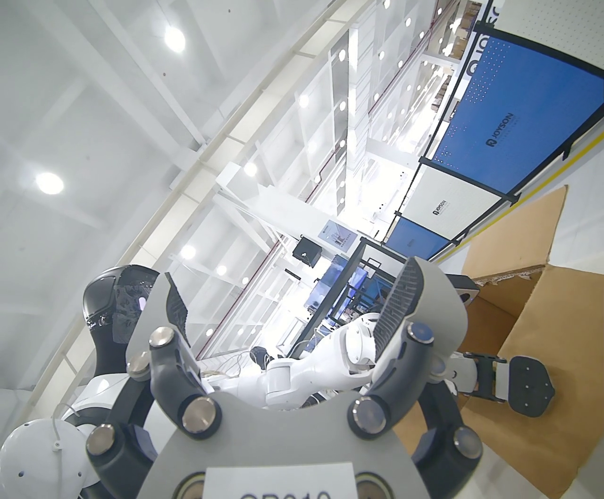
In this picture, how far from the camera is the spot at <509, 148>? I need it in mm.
1964 millimetres

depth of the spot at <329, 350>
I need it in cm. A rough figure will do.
46 centimetres

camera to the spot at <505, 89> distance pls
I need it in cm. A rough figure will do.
162 centimetres

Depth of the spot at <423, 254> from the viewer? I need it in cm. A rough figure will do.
419 centimetres

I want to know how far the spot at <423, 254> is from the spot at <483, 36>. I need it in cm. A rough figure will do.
336 centimetres

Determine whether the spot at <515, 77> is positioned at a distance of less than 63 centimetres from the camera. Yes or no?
no

